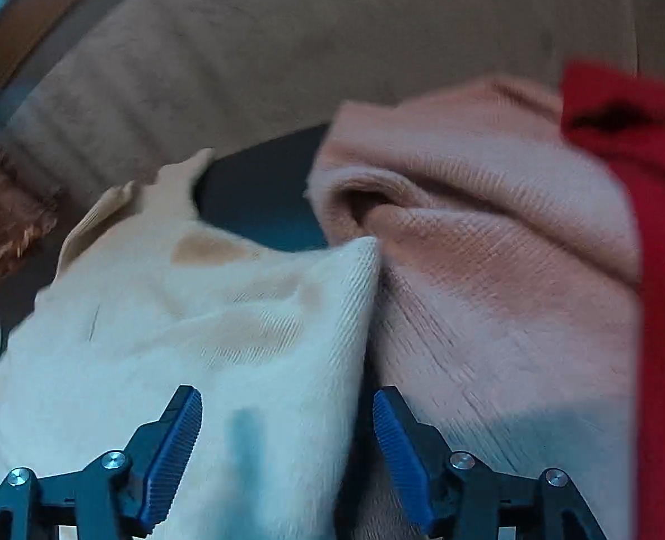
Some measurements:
The camera sees the spot at pixel (431, 487) at a depth of 6.7 centimetres.
Of the spot at pixel (449, 461) and the spot at pixel (191, 102), the one farther from the camera is the spot at pixel (191, 102).
The depth of the spot at pixel (75, 155) is 54.2 centimetres.
The spot at pixel (449, 461) and the spot at pixel (431, 487) are 0.9 centimetres apart.
